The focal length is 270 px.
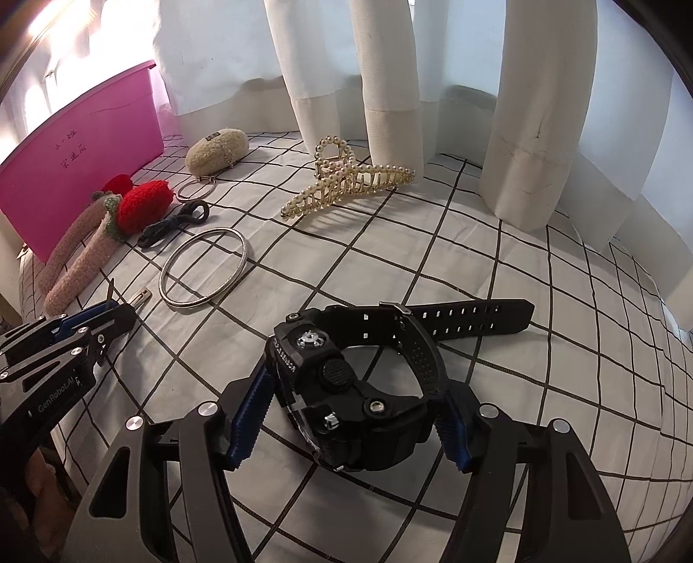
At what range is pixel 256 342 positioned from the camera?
13.2 centimetres

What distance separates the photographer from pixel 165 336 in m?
0.133

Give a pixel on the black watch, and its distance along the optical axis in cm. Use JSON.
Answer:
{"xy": [355, 389], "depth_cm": 7.4}

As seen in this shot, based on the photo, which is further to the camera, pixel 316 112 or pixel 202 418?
pixel 316 112

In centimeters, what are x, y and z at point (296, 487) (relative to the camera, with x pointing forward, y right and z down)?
(9.0, -2.2, 8.2)

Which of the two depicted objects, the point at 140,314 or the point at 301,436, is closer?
the point at 301,436

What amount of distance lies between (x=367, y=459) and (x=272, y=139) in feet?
1.190

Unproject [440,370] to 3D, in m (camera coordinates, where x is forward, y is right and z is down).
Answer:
(0.088, 0.033, 0.027)

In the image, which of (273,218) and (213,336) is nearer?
(213,336)

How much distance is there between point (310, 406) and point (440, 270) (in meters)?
0.122

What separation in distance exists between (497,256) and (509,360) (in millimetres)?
80

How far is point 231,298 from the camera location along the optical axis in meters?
0.149

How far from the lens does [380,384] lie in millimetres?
119

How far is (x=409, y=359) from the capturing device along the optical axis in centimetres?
11.6

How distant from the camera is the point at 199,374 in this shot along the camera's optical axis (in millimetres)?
121

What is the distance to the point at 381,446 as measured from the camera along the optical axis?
6.9 cm

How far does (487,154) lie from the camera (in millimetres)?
177

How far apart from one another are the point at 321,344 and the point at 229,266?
0.375 feet
